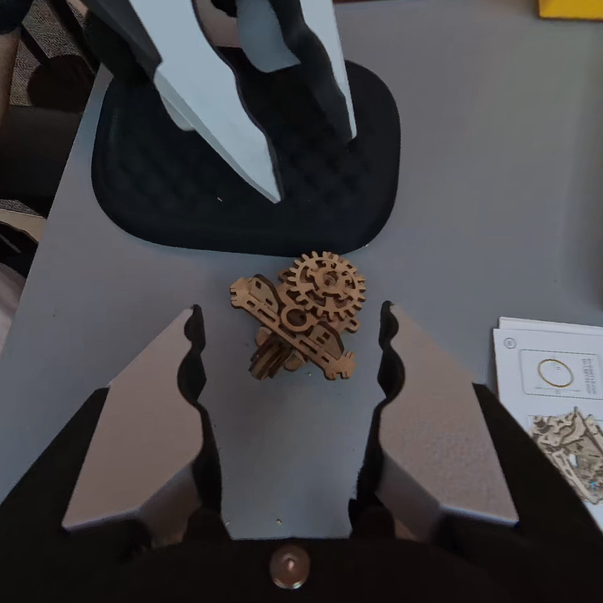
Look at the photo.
**Question:** what depth is the surface at column 430, row 138 at
Measure in meters.
**Answer:** About 0.229m from the camera.

**Question:** The surface at column 395, row 476 is it farther from camera than the surface at column 555, row 129? (Y/N)
**Answer:** N

**Question:** Please compute the straight-line distance between the surface at column 6, row 519 and the surface at column 555, row 129. Measure in meters.
**Answer:** 0.316m

**Question:** The surface at column 365, row 48 is further than the surface at column 6, row 519 by how much? Measure in meters.
**Answer:** 0.189m more distance.

